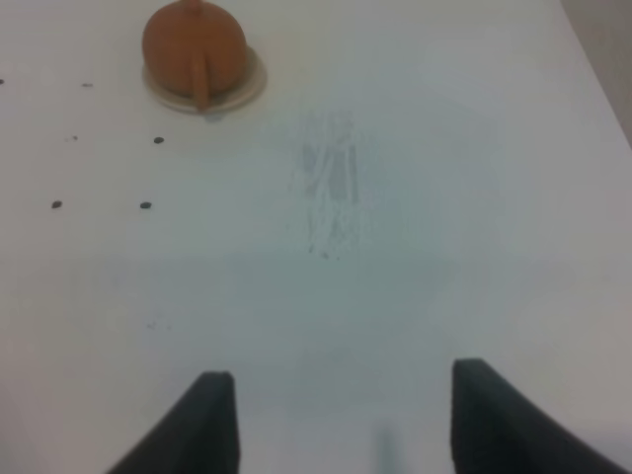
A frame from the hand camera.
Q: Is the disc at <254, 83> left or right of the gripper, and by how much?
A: Left by 45 millimeters
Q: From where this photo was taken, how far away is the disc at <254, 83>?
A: 531 millimeters
